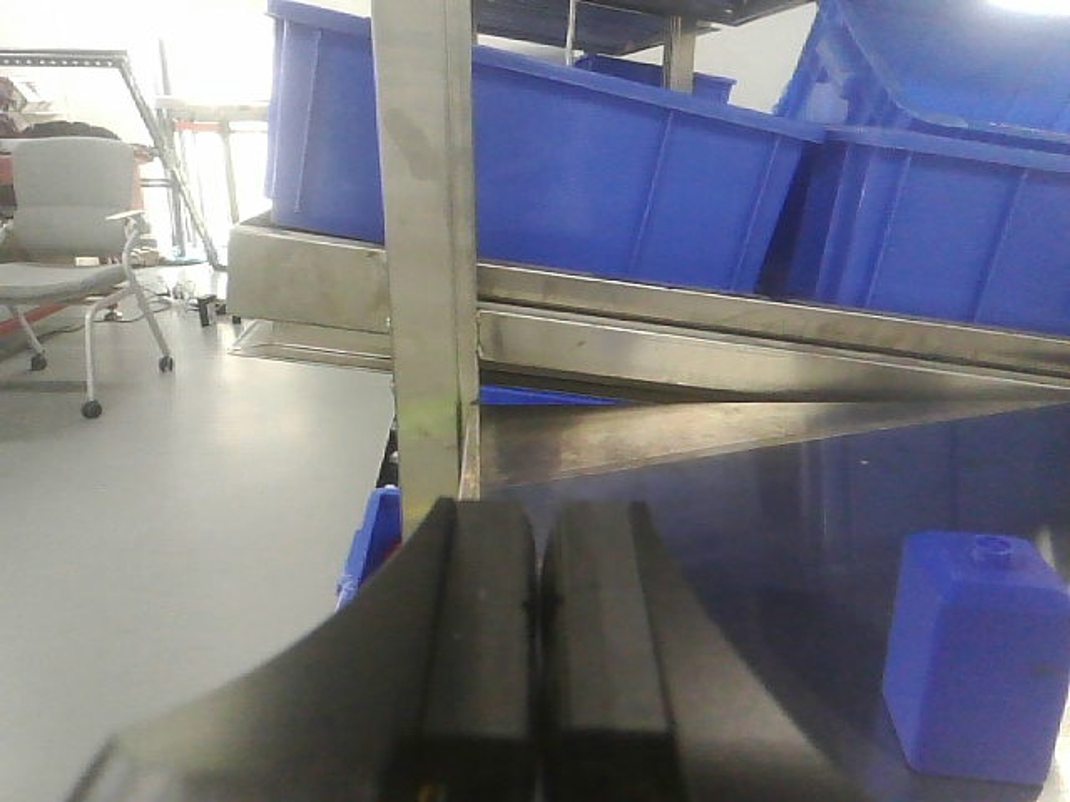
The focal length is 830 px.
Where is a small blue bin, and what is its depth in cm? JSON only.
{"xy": [933, 226], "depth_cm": 68.5}
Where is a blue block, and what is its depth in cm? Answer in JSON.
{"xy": [978, 644], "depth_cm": 26.2}
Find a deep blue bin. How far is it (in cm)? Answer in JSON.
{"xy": [611, 176], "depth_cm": 69.8}
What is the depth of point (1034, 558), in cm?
27.3
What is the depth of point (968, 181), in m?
0.673
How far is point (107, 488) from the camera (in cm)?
204.8
